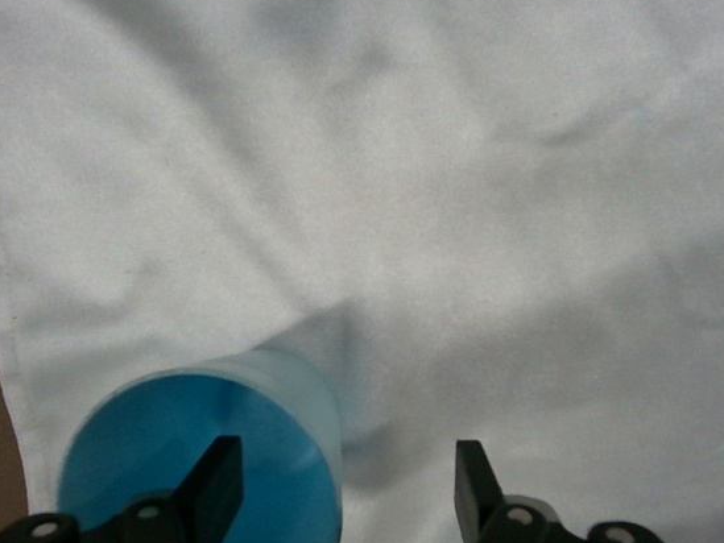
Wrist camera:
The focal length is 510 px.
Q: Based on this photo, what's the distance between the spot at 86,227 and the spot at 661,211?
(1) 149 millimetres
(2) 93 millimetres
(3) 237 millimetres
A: 3
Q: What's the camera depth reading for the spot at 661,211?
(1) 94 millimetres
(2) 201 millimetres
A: 2
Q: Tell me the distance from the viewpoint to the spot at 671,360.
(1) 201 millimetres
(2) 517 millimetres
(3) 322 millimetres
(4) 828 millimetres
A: 1
